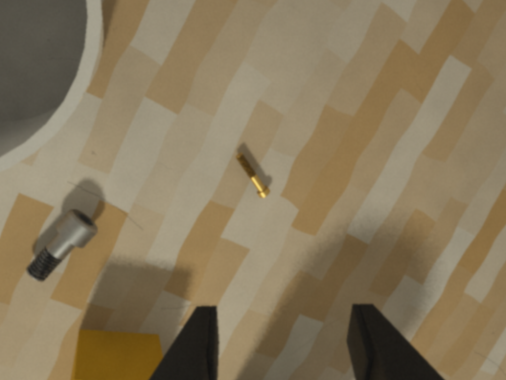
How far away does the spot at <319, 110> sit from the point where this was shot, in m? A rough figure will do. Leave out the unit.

0.23

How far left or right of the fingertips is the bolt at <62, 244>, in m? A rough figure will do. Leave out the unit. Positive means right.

-0.09

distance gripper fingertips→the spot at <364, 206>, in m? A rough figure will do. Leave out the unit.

0.14

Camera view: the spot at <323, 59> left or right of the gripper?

right

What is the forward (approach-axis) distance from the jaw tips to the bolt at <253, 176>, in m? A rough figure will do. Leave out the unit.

0.11

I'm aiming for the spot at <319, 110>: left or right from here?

right

